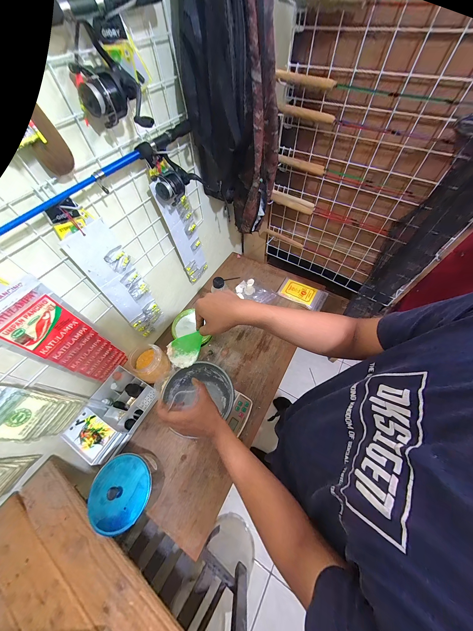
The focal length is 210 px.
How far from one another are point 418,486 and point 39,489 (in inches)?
31.15

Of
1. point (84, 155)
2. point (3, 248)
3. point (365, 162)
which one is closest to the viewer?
point (3, 248)

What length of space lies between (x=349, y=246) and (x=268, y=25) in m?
0.62

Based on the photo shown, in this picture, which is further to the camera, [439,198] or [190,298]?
[190,298]

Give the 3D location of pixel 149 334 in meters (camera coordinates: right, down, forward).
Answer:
(-0.307, 0.066, 0.730)

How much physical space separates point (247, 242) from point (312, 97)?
558mm

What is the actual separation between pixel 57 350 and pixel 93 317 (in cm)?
12.7

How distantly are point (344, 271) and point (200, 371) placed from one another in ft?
2.33

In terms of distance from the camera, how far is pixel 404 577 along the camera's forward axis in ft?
0.52

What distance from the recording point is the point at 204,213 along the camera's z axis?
761 millimetres

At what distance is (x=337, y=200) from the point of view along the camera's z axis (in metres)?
0.71

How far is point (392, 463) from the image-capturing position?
213 millimetres

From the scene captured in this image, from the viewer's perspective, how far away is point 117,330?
638 mm

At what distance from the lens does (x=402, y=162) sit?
535 millimetres

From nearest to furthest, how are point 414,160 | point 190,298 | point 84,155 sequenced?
point 84,155 < point 414,160 < point 190,298

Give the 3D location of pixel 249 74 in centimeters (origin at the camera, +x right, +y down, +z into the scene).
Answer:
(2.9, -53.6, 46.2)

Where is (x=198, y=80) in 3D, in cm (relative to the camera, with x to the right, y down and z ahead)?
(-8.2, -50.2, 44.3)

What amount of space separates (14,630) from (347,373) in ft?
2.69

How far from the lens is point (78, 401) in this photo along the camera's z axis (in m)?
0.54

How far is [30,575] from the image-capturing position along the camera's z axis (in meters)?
0.45

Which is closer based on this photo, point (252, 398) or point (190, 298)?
point (252, 398)

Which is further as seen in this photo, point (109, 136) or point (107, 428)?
point (107, 428)

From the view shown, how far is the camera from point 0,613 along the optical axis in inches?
16.46
